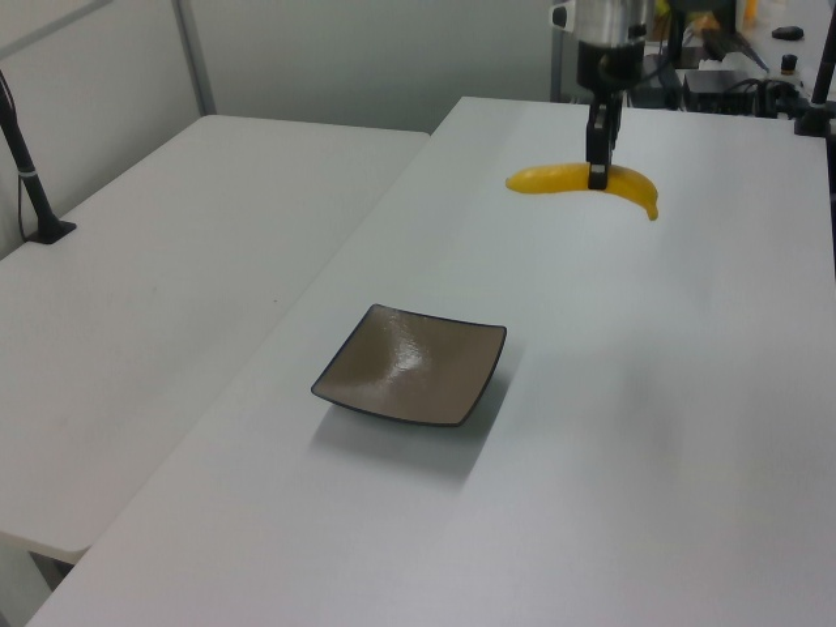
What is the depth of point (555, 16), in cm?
95.6
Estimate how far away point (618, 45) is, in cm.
89.6
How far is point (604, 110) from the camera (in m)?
0.931
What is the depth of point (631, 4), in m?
0.861
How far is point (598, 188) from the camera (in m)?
1.002
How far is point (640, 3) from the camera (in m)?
0.863
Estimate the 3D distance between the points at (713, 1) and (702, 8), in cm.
1.3
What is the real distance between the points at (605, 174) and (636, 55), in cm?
14.8
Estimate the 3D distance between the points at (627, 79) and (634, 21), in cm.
6.6
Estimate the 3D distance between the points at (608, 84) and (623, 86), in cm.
1.9
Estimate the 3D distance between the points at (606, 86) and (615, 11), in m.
0.085
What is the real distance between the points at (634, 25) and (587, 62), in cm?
6.6
